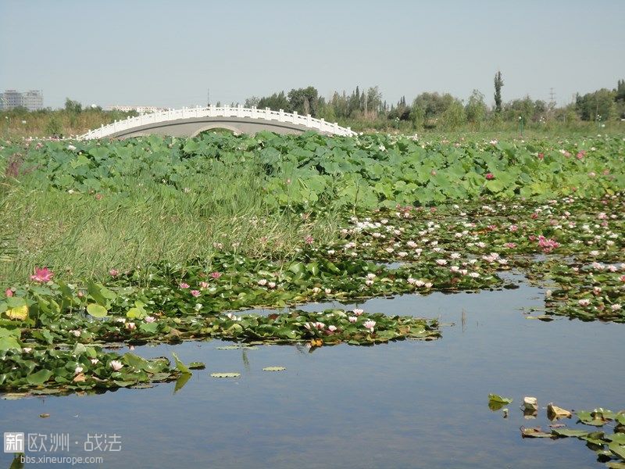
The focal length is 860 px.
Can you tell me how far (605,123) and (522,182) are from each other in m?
59.2

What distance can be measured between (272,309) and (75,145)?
11.4m

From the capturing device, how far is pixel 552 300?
879cm

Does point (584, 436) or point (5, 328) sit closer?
point (584, 436)

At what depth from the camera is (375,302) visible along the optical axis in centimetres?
879

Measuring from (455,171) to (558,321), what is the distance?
460 inches

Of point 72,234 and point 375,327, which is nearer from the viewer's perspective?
point 375,327

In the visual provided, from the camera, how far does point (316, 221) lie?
12.8m

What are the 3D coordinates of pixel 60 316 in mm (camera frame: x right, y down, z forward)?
(-2251, 736, 7688)

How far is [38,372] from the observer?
5852 mm

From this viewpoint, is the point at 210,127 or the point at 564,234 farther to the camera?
the point at 210,127

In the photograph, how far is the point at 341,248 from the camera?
12.0 meters

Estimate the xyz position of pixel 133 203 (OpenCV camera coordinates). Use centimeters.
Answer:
(-267, -46, 1280)

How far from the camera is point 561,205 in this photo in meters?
17.2

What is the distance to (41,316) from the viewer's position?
24.2 ft

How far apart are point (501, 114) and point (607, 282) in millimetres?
72479

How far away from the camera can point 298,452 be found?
4652mm

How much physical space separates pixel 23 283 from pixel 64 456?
429 centimetres

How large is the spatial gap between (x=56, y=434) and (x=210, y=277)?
454cm

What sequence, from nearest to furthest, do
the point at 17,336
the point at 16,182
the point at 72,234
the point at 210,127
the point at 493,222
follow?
the point at 17,336
the point at 72,234
the point at 16,182
the point at 493,222
the point at 210,127

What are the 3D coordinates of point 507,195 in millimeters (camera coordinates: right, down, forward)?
(4365, -884, 19266)

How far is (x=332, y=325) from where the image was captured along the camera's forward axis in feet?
23.9

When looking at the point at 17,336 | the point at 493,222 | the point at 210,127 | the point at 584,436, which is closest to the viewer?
the point at 584,436
